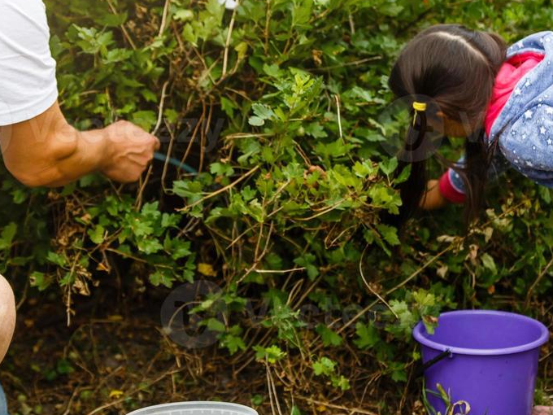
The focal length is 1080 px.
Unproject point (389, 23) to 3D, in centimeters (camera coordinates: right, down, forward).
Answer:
(31, -51, 298)

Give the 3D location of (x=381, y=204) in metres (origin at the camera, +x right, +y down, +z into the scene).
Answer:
(0.25, -0.01, 2.64)

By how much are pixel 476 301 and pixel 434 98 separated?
75 centimetres

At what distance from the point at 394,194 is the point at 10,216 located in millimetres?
1076

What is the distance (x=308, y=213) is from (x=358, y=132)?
25 cm

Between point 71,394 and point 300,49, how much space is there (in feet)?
3.84

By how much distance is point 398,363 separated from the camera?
2890 mm

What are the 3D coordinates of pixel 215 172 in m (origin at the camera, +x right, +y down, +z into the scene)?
(-0.15, -0.09, 2.71)

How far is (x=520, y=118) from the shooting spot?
98.9 inches

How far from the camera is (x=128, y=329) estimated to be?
10.6 ft

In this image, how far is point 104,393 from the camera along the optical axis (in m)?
3.01

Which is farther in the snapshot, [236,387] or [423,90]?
[236,387]

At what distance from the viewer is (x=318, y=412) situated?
2.89m

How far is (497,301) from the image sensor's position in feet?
10.2

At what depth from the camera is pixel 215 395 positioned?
2.98 m

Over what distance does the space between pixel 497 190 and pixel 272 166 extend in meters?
0.69

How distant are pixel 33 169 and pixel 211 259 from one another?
25.5 inches

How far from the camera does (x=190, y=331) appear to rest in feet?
9.77

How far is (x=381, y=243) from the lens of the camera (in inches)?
109
